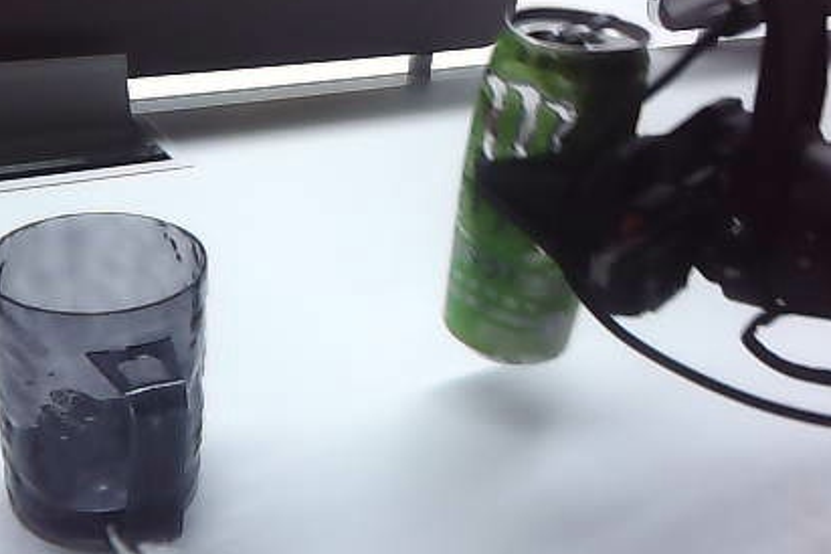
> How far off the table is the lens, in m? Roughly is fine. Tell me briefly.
The camera is at 0.24 meters.
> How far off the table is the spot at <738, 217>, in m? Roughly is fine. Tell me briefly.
Its height is 0.12 meters.
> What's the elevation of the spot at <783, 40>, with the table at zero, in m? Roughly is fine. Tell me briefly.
Its height is 0.18 meters.
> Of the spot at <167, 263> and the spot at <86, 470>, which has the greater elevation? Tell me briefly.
The spot at <167, 263> is higher.
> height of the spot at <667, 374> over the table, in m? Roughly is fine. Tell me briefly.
It's 0.00 meters up.
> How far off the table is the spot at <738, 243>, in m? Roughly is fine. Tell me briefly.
Its height is 0.11 meters.
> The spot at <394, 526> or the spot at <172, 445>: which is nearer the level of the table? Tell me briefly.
The spot at <394, 526> is lower.
